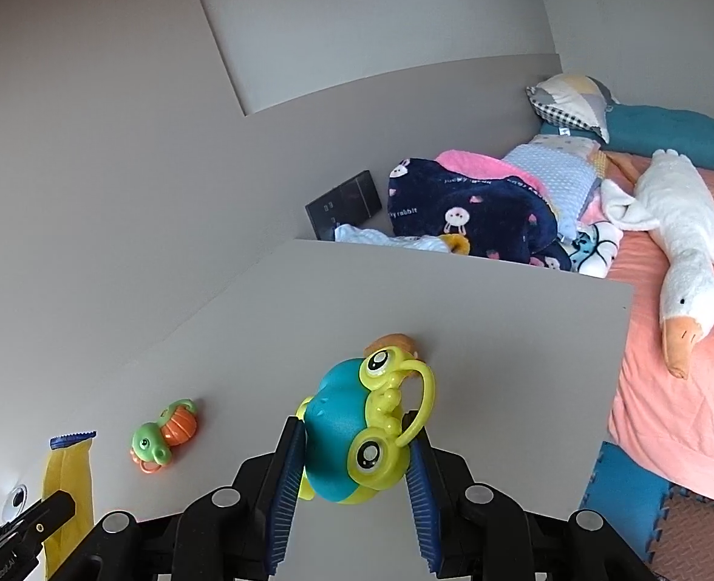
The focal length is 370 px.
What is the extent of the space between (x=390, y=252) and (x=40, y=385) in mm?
483

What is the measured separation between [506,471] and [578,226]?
0.711m

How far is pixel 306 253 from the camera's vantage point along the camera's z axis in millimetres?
545

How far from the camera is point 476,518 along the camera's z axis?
6.4cm

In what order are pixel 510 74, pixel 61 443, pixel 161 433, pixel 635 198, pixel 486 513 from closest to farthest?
pixel 486 513
pixel 61 443
pixel 161 433
pixel 635 198
pixel 510 74

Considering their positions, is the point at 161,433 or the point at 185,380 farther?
the point at 185,380

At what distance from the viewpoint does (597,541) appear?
5.0 centimetres

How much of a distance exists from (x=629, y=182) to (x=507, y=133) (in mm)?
501

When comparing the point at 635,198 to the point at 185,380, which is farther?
the point at 635,198

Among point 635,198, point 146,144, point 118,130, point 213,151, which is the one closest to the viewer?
point 118,130

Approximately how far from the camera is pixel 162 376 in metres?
0.391

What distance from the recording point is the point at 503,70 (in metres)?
1.196

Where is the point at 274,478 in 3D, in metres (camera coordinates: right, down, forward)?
(-0.020, 0.045, 0.080)

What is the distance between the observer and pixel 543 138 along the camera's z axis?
136.4cm

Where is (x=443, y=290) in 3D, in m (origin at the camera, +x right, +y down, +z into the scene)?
(0.087, -0.001, 0.370)

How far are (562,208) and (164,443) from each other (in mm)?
825

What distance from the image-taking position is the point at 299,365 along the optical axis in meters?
0.338

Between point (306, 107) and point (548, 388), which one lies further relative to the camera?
point (306, 107)

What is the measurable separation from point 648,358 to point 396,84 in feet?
2.525

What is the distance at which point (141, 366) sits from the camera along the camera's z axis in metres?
0.427

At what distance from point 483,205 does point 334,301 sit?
30.9 centimetres

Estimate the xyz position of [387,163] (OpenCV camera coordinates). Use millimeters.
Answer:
(64, -270, 758)

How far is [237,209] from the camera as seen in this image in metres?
0.524
